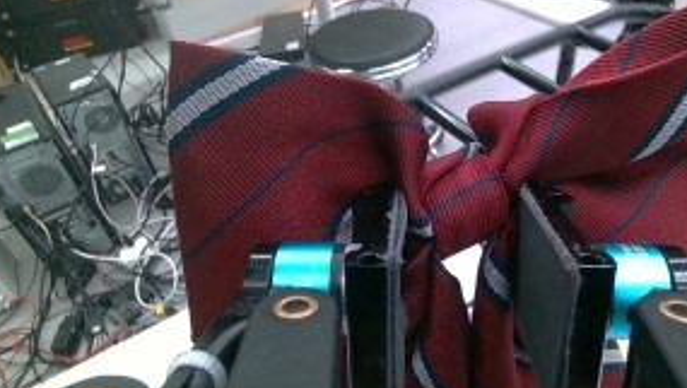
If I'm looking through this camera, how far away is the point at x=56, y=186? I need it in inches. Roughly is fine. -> I'd estimate 50 in.
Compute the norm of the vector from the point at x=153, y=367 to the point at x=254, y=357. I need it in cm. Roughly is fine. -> roughly 35 cm
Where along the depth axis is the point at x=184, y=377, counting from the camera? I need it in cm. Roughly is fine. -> Its depth is about 6 cm.
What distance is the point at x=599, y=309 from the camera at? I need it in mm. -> Maybe 69 mm.
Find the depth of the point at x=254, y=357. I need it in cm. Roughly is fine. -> Close to 6 cm.
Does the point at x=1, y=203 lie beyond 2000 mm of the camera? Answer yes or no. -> no
